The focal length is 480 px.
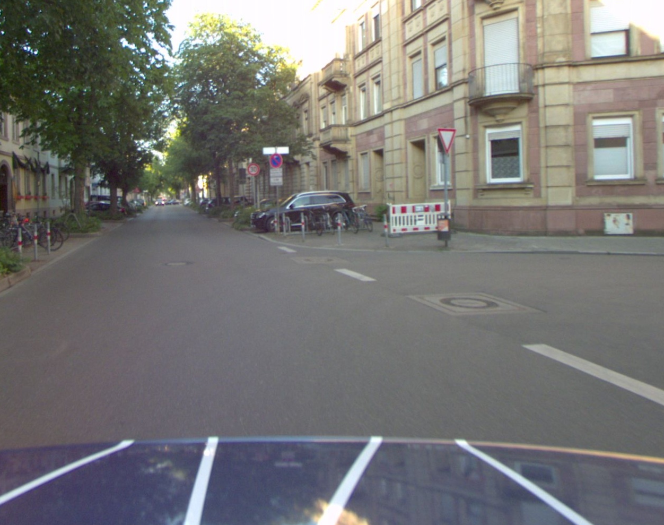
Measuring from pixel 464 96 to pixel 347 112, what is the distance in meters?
10.2

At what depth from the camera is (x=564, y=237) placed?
16.4 metres

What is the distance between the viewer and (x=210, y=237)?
19.7 metres

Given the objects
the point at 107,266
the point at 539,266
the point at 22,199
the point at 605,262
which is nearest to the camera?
the point at 107,266

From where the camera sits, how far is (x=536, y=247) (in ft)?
50.0

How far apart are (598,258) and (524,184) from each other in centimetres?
349

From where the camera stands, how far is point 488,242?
1624 cm

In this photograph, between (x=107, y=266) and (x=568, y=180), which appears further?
(x=568, y=180)

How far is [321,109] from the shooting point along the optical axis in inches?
1232

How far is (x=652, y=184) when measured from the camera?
1632cm

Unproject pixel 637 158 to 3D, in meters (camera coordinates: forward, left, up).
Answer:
(16.25, -8.38, 3.16)

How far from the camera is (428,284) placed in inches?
372

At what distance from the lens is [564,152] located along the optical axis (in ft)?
52.8

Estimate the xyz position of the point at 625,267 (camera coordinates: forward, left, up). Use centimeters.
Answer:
(1195, -575, 3)

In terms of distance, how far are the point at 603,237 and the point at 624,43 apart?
225 inches

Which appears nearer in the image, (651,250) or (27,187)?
(651,250)

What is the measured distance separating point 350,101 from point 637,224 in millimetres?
14404

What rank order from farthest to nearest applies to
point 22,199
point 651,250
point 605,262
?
point 22,199
point 651,250
point 605,262

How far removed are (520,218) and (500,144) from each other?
17.8ft

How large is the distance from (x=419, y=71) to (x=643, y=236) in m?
9.38

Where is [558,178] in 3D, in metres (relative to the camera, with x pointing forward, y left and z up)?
(16.22, -6.36, 2.62)

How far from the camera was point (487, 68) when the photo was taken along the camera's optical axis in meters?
16.5

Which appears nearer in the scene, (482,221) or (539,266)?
(539,266)
